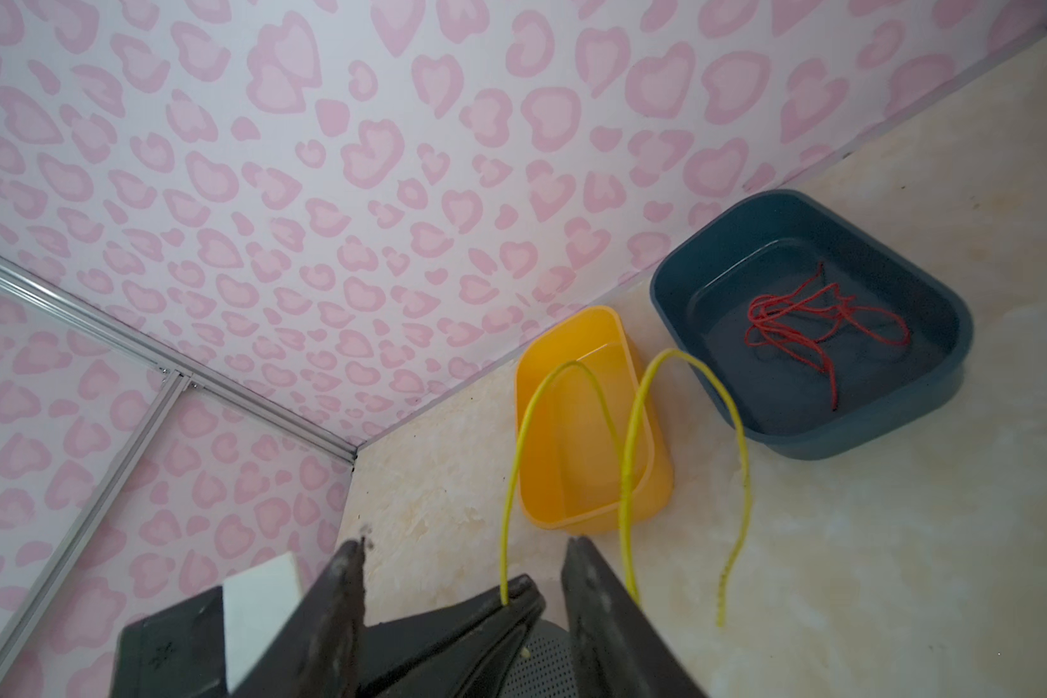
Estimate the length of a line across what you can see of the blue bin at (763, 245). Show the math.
Real span ≈ 24.1 cm
Edges: (730, 208), (900, 425)
Apparent span = √((900 - 730)² + (425 - 208)²) = 276 px
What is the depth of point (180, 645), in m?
0.107
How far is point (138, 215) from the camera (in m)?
0.651
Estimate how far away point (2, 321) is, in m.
0.702
